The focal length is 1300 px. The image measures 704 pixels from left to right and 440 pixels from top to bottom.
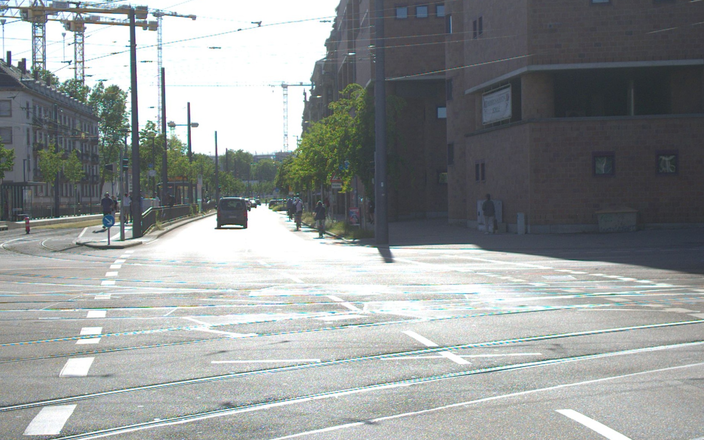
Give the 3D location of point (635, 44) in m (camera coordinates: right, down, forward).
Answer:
(10.95, -6.73, 50.11)

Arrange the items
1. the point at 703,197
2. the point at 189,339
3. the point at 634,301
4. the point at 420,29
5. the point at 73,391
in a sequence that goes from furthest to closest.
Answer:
the point at 420,29 > the point at 703,197 > the point at 634,301 > the point at 189,339 > the point at 73,391

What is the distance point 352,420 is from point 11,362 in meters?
5.24

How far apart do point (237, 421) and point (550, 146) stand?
140 ft

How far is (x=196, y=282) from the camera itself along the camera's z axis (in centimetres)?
2434

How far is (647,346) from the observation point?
13.2 m

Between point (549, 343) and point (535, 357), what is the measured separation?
3.89ft

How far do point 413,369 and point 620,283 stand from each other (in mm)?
10836

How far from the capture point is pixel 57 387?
11062mm

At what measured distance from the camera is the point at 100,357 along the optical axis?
1329 cm

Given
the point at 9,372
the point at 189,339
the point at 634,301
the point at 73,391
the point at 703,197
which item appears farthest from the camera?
the point at 703,197

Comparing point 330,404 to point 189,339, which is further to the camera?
point 189,339

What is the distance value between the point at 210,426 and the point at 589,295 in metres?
11.3

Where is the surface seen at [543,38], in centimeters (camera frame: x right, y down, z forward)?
(748, -707, 5077)

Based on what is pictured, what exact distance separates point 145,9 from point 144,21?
0.58 metres

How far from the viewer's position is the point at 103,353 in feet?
45.3

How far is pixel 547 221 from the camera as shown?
167 ft

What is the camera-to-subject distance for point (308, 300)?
19.8 meters

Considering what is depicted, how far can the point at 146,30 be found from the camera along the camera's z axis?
5590 cm

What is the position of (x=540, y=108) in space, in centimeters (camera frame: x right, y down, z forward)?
(760, -445, 5236)

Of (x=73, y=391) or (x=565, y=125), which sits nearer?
(x=73, y=391)

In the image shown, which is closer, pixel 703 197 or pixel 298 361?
pixel 298 361

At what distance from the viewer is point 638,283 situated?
71.3ft
